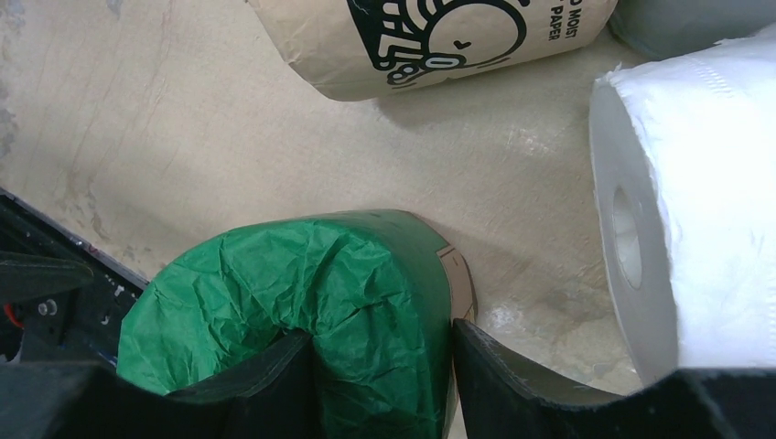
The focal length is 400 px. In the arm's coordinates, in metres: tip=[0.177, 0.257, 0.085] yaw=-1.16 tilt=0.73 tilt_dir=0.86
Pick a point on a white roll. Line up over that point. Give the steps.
White roll: at (695, 210)
Going straight down, the gripper lands at: (388, 322)
Error right in the picture ≈ 0.084 m
Error up in the picture ≈ 0.044 m
Picture right, in the arm's axes = (cos(yaw), sin(yaw)) = (cos(-1.16), sin(-1.16)) = (0.399, -0.917)
Picture up, in the arm's axes = (-sin(yaw), cos(yaw)) = (0.917, 0.399)
Move = error right · picture right + error up · picture up = 0.084 · (0.399, -0.917) + 0.044 · (0.917, 0.399) = (0.074, -0.059) m
Goal = tip + move = (0.177, 0.257) + (0.074, -0.059) = (0.251, 0.198) m
Length of the move = √(0.074² + (-0.059)²) = 0.095 m
Lined up before moving (within 0.02 m)? 0.095 ≥ 0.02, so no
